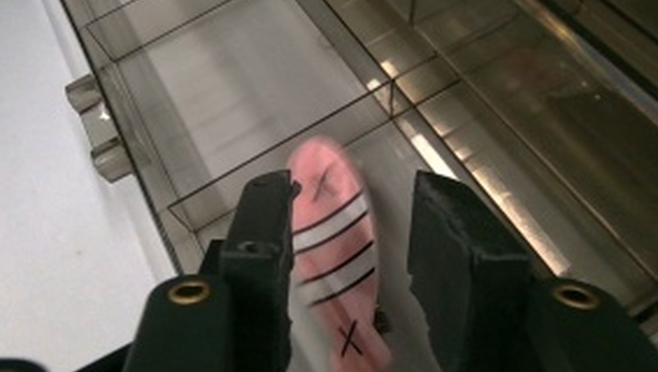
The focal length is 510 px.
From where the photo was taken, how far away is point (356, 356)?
113mm

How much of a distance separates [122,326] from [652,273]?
0.129 m

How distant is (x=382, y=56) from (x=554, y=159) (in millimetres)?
56

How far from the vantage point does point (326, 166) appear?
0.352 feet

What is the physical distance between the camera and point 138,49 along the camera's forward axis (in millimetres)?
167

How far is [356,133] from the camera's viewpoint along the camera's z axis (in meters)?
0.144

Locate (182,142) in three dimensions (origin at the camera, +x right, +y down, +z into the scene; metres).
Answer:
(-0.044, -0.013, 0.149)

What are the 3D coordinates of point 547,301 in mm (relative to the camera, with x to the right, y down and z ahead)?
(26, 14, 62)

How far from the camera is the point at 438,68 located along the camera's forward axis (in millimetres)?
149

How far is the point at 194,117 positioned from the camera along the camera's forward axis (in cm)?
15.3

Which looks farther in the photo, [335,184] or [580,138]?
[580,138]

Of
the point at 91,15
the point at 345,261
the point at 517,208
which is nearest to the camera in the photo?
the point at 345,261

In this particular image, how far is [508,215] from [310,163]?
5.4cm

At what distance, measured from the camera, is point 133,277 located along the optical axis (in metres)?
0.132

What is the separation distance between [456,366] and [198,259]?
0.080 metres

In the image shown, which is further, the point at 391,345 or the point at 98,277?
the point at 98,277

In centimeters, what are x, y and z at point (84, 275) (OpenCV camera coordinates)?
(-6.6, 2.4, 13.4)

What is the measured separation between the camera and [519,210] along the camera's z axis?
13.0 centimetres

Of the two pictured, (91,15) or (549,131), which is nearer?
(549,131)

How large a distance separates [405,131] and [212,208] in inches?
2.28

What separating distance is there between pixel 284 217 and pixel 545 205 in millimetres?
84

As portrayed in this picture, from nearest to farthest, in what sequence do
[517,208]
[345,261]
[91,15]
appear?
[345,261] < [517,208] < [91,15]

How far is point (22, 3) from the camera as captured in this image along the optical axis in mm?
184
